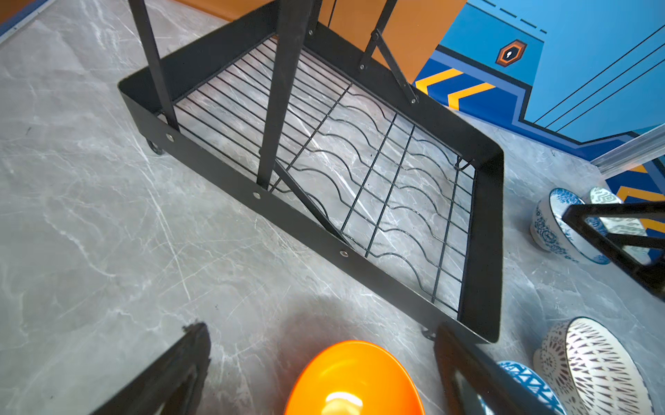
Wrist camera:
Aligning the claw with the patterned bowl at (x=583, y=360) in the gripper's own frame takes 32.4 centimeters right and 20.5 centimeters down.
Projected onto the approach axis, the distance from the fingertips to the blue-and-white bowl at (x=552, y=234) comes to 22.5 centimeters.
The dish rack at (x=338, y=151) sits 27.2 centimeters from the gripper's fingertips.
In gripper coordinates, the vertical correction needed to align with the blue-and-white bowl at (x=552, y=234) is 10.6 centimeters down.
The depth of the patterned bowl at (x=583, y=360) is 28.9 centimeters.
